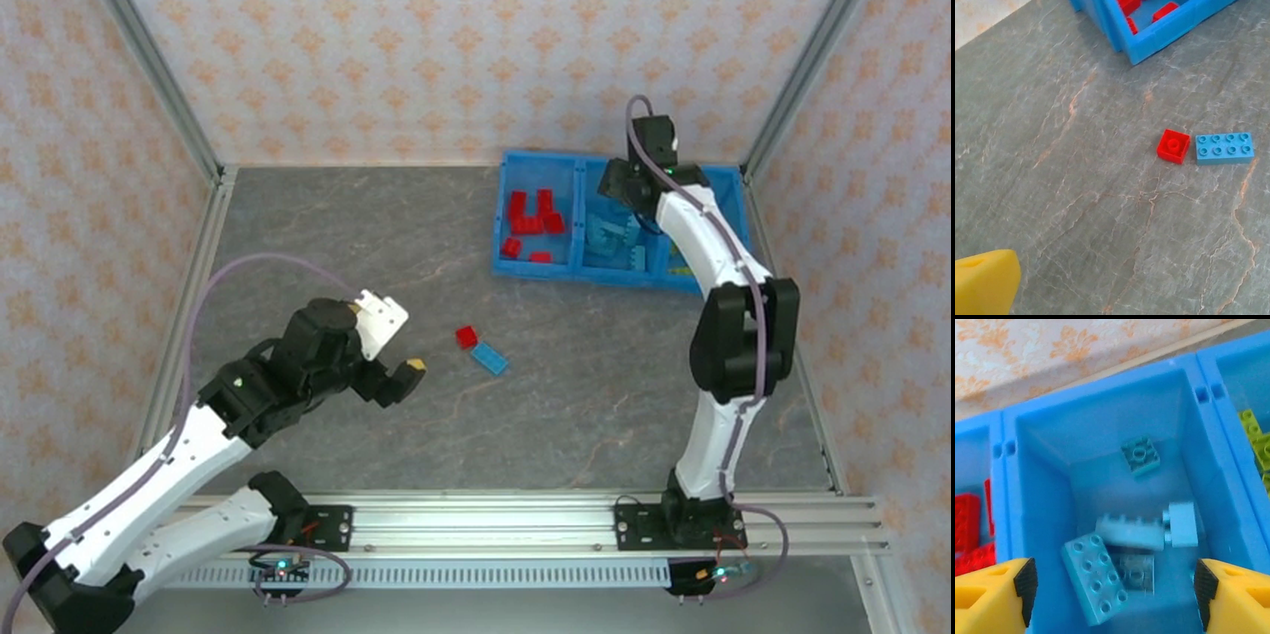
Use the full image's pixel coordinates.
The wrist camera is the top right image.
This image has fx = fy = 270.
Input: How much is the width of the blue lego at pixel [1225, 148]? Measure in cm. Round it. Digits only.
Output: 3
Input: Depth to the blue lego at pixel [1225, 148], please. Measure in cm. Round it. Digits only.
Output: 31
Input: Check the length of the blue lego at pixel [1225, 148]. Measure in cm. Round it. Digits only.
Output: 6
Input: Say how far the red lego at pixel [1174, 145] is from the table at pixel [1056, 204]. Measure in cm. Round it. Digits only.
Output: 16
